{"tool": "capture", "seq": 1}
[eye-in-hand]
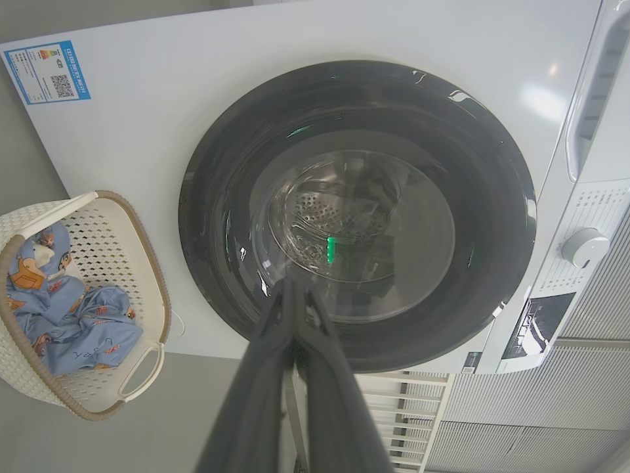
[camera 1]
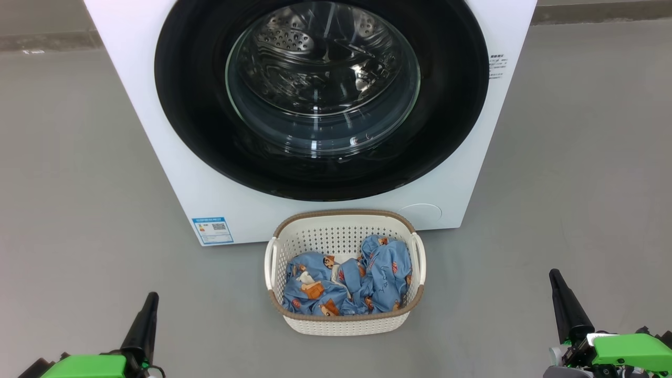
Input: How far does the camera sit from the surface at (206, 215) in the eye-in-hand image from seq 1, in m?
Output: 0.428 m
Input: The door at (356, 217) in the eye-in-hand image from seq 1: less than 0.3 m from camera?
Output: No
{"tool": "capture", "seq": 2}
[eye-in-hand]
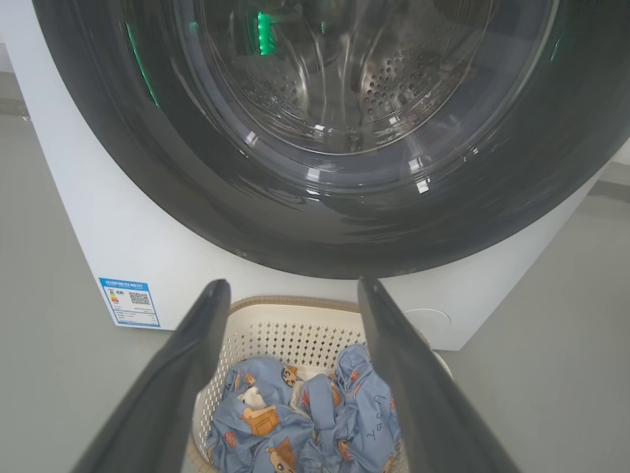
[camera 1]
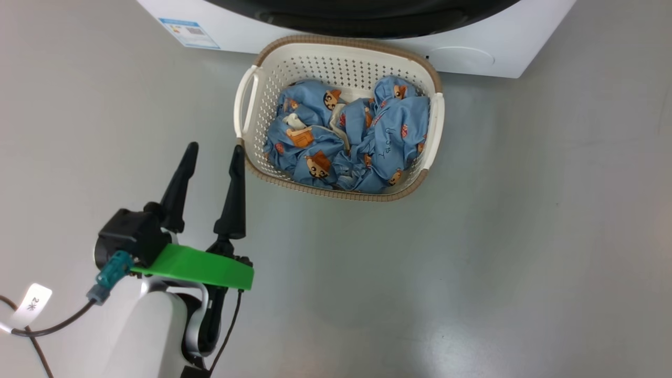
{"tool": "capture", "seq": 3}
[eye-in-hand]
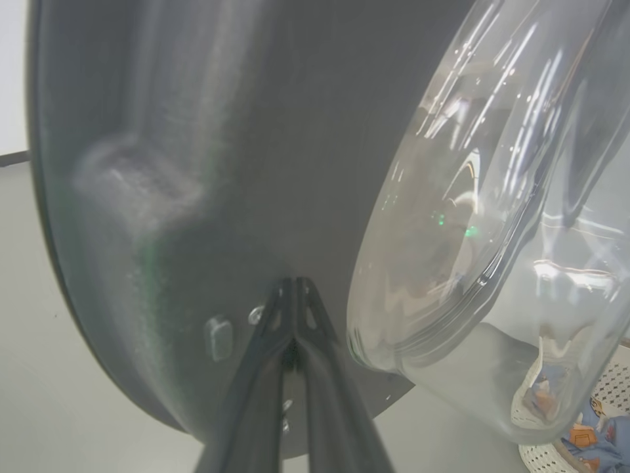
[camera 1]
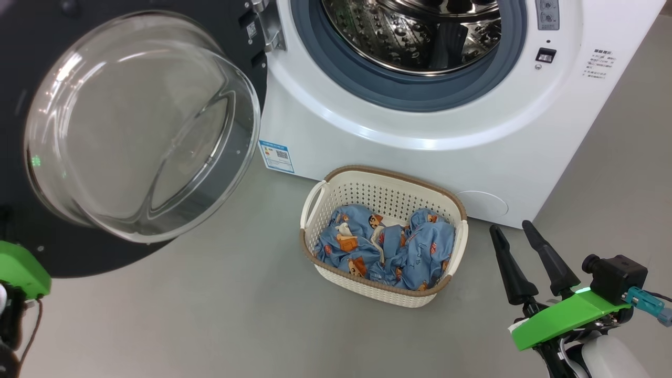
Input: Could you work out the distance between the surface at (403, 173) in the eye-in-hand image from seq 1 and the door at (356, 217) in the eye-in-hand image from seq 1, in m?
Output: 0.100 m
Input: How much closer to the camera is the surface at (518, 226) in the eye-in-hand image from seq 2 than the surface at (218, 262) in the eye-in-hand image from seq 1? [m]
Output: 0.156 m
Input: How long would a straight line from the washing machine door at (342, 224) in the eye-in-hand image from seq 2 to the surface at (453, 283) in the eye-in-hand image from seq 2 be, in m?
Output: 0.199 m
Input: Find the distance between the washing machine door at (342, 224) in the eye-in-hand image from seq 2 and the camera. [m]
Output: 0.337 m
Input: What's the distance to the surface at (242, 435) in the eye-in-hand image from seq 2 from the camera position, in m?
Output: 0.379 m
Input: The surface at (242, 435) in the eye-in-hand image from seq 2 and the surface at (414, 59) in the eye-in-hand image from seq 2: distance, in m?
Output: 0.441 m
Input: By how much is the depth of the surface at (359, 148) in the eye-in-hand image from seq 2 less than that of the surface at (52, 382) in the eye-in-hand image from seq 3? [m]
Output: 0.219 m
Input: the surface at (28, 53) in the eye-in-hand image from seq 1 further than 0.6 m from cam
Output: No
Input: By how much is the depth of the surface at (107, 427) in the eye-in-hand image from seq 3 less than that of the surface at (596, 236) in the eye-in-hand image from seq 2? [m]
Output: 0.424 m
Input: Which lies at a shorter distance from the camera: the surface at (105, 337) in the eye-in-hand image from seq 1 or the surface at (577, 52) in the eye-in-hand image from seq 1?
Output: The surface at (577, 52) in the eye-in-hand image from seq 1
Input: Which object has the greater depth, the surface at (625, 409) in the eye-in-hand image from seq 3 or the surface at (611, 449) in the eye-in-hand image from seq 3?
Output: The surface at (625, 409) in the eye-in-hand image from seq 3
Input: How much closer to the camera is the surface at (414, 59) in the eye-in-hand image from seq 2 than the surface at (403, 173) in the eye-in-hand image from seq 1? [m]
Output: 0.123 m
